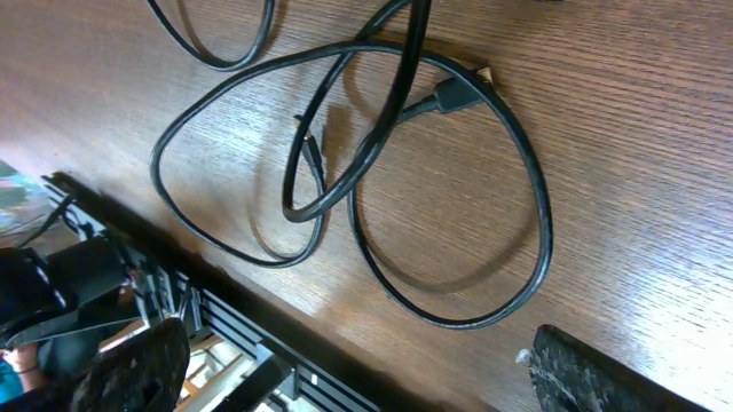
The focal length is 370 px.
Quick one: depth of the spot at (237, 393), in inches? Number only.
11.8

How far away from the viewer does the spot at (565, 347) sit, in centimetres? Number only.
8.0

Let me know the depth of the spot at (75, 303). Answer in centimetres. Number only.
37.2

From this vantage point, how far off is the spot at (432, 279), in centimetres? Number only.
23.2

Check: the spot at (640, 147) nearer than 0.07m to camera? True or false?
False

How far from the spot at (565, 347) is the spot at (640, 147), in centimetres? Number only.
11.0

